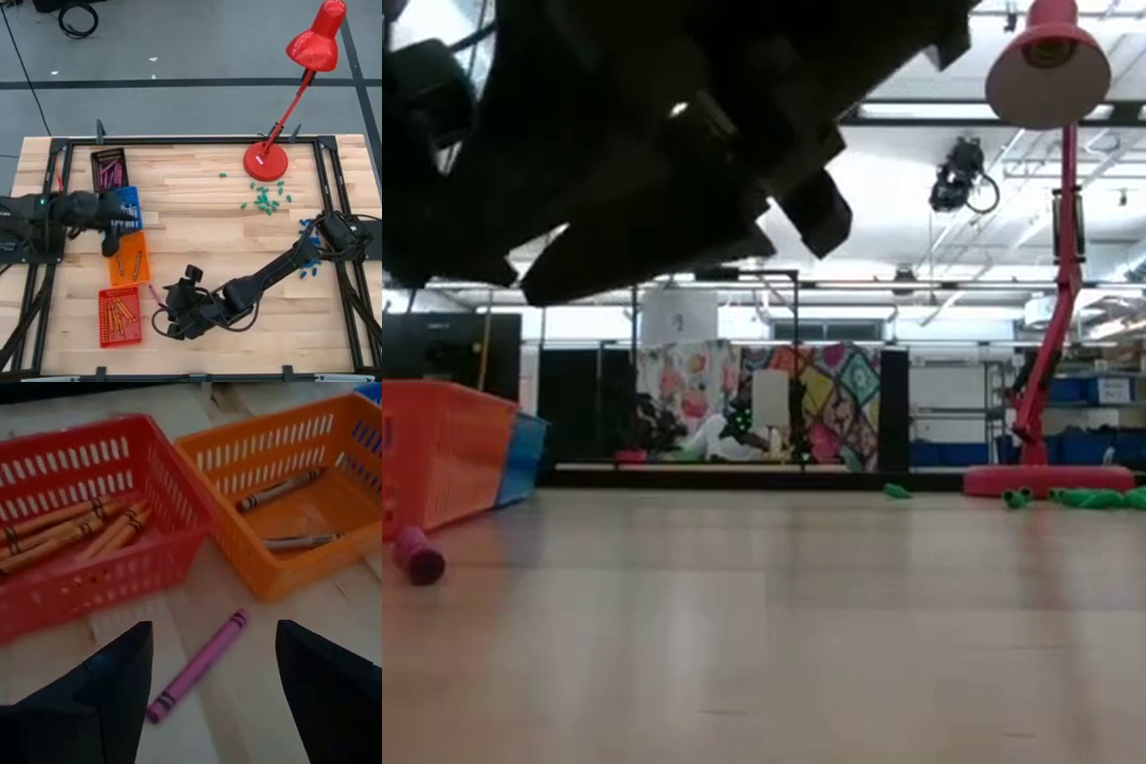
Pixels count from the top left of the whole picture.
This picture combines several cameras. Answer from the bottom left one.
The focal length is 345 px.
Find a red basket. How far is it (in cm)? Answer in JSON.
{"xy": [43, 541], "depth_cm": 22.4}
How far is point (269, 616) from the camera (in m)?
0.206
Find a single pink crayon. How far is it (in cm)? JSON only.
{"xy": [195, 665], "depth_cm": 18.3}
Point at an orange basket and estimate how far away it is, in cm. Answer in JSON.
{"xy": [321, 488], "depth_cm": 27.5}
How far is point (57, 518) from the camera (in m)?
0.238
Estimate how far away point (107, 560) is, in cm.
16.5
